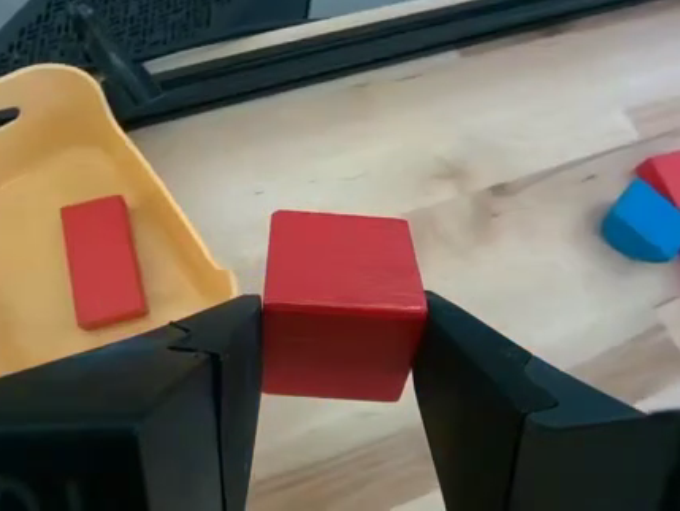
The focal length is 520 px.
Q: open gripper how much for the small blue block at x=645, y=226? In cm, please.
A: About 4.1 centimeters
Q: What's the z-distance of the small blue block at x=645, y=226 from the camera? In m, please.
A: About 0.271 meters
